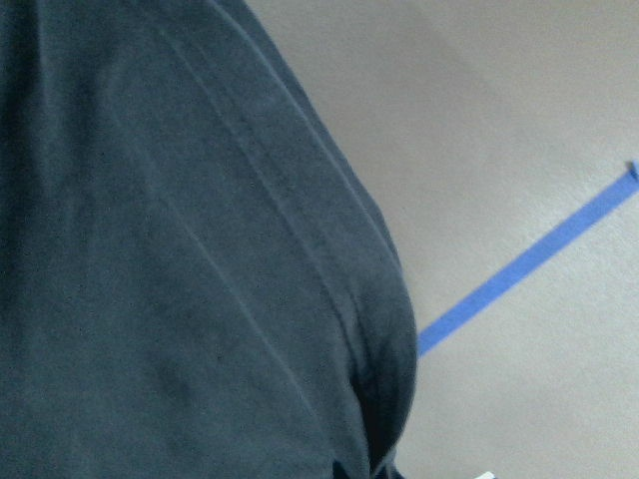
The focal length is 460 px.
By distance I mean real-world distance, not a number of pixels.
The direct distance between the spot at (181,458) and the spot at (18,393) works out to 3 inches.
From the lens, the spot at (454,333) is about 9 inches away.
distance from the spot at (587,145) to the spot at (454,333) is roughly 4 inches
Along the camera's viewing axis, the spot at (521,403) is 9 inches out.
